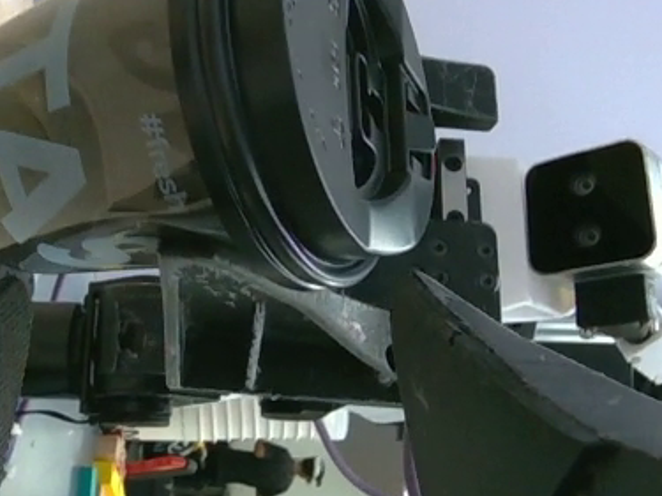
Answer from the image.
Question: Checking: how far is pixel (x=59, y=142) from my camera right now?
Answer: 14.9 cm

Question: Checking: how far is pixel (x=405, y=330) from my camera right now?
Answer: 13.8 cm

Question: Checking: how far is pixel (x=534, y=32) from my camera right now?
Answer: 69.5 cm

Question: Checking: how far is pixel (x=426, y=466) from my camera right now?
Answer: 12.7 cm

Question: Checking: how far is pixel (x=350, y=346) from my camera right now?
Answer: 20.7 cm

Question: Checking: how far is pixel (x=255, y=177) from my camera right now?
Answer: 13.2 cm

